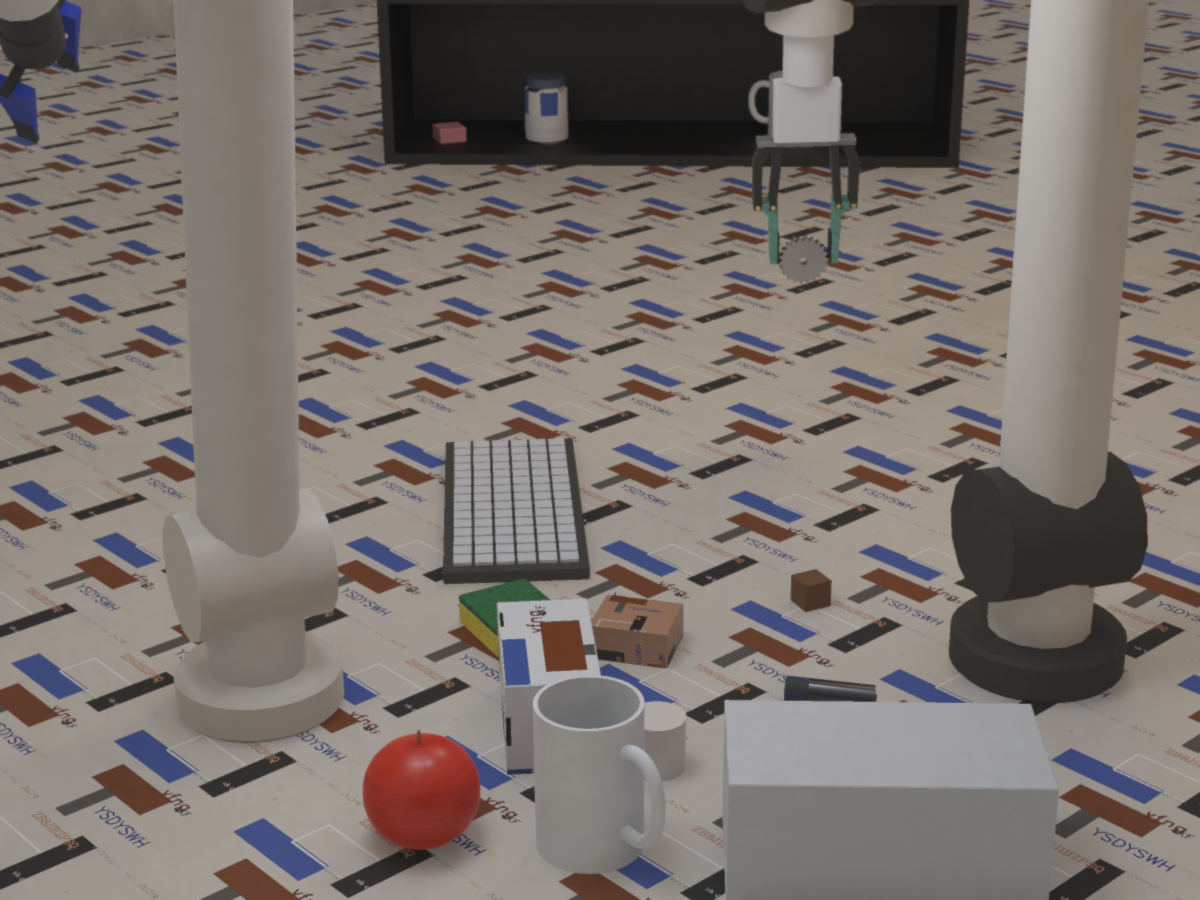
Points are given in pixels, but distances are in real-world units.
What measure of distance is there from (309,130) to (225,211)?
6.704 feet

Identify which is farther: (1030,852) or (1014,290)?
(1014,290)

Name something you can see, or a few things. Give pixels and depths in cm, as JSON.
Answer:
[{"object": "mug", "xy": [593, 775], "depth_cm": 132.5}, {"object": "box", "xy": [637, 630], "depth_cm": 161.2}]

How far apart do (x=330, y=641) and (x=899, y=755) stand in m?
0.55

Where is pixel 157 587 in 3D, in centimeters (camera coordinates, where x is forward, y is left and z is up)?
(176.0, 39.1, -12.2)

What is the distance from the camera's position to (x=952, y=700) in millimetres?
1569

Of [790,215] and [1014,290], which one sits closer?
[1014,290]

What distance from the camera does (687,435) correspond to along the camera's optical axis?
2.08m

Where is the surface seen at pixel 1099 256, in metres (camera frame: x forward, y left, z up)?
(1.454, -0.365, 0.141)

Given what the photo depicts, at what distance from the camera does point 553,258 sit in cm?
265.6

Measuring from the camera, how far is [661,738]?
4.750 feet

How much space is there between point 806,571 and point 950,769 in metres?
0.44

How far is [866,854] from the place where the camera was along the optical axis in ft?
4.28

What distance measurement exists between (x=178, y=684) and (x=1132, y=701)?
0.74m

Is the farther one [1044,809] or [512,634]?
[512,634]

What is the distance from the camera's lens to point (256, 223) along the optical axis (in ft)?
4.41

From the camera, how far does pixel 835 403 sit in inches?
85.10

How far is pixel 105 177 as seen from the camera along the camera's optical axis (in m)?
3.06
